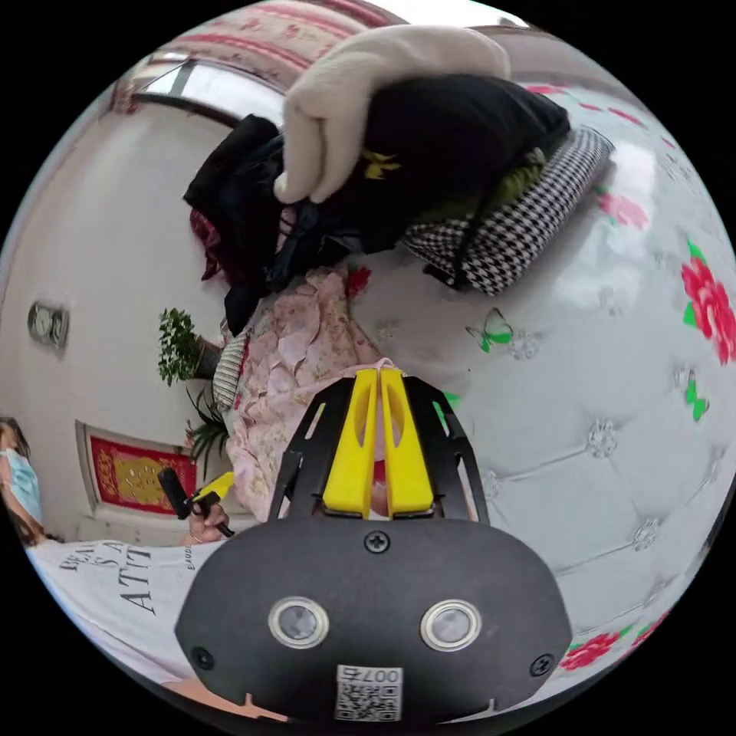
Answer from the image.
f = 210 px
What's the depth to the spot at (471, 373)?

247 millimetres or so.

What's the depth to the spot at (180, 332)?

888 millimetres or so.

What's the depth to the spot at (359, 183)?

249 millimetres or so.

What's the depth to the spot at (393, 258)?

395 millimetres or so.

